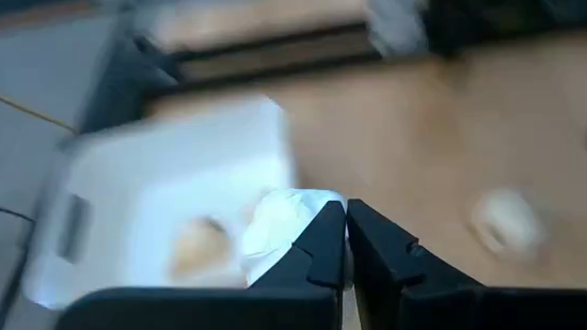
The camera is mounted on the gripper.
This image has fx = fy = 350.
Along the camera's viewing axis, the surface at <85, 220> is 304 mm out.
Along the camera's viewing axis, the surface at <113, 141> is 321 mm out.
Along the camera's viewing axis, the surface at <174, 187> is 350 mm out.
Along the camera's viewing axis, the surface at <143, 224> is 338 mm out.
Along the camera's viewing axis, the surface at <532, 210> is 253 mm out.
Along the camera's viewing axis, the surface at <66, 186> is 297 mm out.
